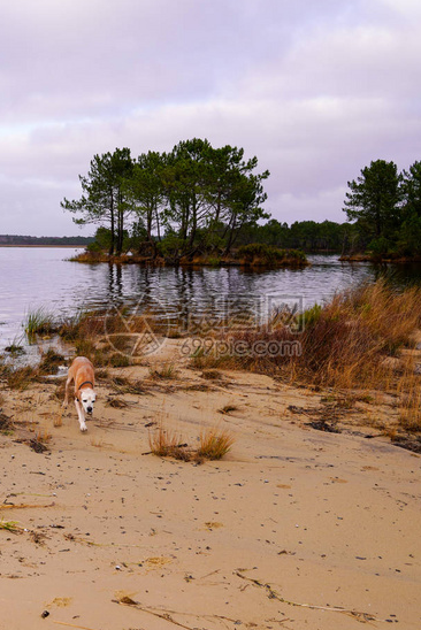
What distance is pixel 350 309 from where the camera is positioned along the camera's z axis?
41.9 ft

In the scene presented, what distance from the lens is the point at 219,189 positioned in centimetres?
4770

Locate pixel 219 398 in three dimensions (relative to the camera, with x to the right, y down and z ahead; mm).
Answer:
(141, 1368, 7501)

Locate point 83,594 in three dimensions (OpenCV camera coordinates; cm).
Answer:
(-67, 148, 238)

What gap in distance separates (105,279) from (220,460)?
3074 cm

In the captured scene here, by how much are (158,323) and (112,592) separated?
533 inches

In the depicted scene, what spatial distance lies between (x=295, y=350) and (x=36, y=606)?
804 cm

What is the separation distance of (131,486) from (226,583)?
1624 mm

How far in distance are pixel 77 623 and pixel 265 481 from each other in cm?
272

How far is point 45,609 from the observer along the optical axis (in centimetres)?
219

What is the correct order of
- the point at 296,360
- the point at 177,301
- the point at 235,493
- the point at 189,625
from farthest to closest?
the point at 177,301, the point at 296,360, the point at 235,493, the point at 189,625

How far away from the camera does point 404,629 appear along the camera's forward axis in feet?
8.14

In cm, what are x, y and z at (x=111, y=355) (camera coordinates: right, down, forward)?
(-221, 91, 1013)

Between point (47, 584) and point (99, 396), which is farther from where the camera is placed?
point (99, 396)

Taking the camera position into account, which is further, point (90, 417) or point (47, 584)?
point (90, 417)

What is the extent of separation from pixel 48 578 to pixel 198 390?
213 inches

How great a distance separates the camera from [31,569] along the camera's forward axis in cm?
260

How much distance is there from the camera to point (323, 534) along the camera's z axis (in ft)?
11.8

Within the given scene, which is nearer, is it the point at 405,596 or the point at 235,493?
the point at 405,596

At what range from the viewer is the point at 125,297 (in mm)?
24166

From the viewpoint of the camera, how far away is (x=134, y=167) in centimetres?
5462

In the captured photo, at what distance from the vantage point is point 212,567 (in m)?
2.93

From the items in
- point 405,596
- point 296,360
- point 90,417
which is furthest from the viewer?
point 296,360
